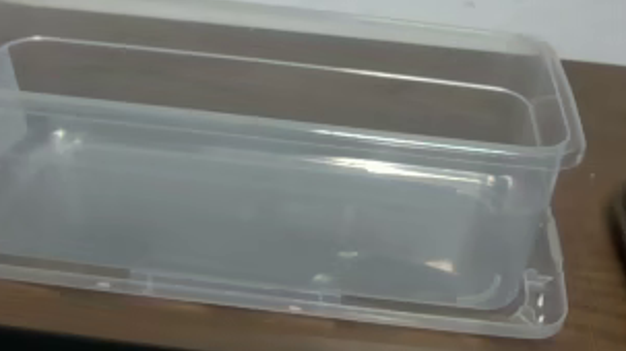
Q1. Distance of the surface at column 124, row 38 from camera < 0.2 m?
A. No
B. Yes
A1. A

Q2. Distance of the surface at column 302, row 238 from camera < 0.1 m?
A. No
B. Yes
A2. A

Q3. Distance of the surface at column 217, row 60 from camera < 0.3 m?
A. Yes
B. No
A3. B

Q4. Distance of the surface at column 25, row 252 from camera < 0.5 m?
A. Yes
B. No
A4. A

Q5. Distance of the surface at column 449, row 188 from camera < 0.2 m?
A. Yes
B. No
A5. B

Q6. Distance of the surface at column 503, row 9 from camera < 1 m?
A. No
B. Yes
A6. B

